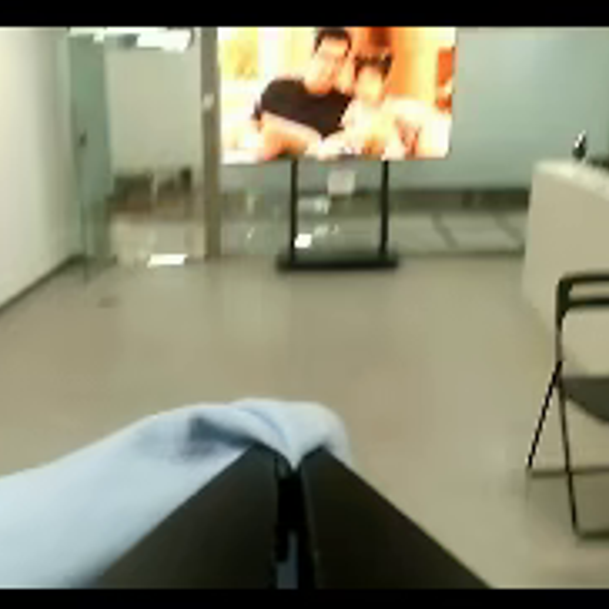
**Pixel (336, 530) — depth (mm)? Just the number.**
116

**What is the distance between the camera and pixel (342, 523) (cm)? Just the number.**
11.8

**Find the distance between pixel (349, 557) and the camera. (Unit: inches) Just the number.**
4.2

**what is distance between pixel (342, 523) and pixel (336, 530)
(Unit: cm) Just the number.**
0.2

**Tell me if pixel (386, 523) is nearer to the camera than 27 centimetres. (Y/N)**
Y.

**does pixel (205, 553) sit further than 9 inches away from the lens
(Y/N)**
N.

